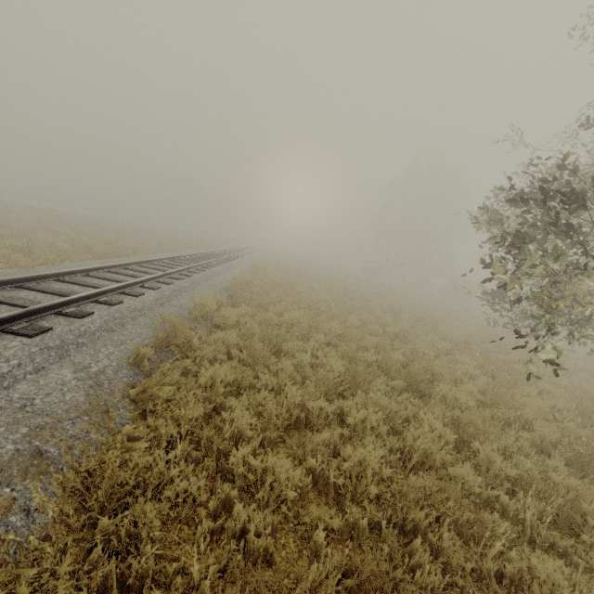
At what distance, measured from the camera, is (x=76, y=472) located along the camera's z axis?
2.91 m

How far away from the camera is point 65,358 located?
4344mm

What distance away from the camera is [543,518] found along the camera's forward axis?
3770 mm

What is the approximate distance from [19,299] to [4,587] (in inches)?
205

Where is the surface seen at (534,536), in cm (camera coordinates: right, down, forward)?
(291, 294, 364)

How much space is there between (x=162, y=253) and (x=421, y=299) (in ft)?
72.2

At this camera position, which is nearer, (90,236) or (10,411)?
(10,411)

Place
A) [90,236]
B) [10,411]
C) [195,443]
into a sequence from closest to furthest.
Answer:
[10,411], [195,443], [90,236]

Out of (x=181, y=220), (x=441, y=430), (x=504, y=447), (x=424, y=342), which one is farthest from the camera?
(x=181, y=220)

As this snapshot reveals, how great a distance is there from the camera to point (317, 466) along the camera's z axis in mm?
3773

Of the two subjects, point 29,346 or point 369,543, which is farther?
point 29,346

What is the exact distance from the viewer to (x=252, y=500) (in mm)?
3357

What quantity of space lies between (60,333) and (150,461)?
10.7 ft

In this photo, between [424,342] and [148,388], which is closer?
[148,388]

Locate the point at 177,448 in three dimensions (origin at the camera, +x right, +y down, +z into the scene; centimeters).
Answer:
(-141, 180, 352)

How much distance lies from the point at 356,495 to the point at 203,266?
1324cm

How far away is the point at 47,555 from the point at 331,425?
3.57 metres

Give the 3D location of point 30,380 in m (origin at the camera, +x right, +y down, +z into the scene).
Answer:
(-3.31, 1.04, 3.68)
